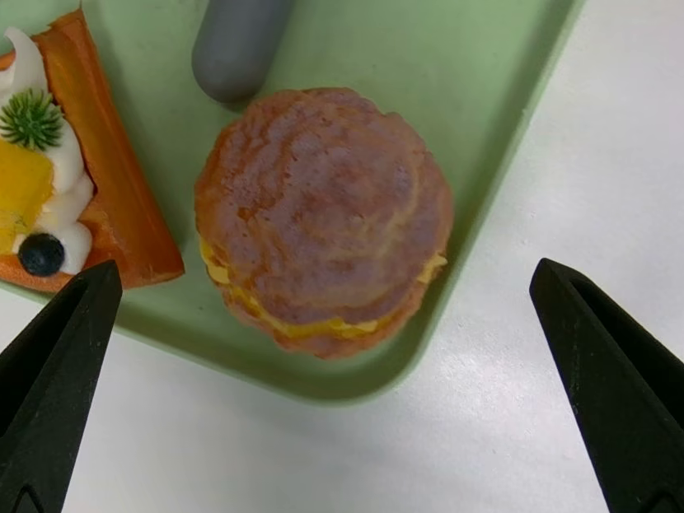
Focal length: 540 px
Determine the physical width of the bun. Measure in millimetres. Tell me briefly.

Somewhere near 69 millimetres.

How far into the scene is the bun, counting from the camera in millimetres? Tell me briefly.

Depth: 128 millimetres.

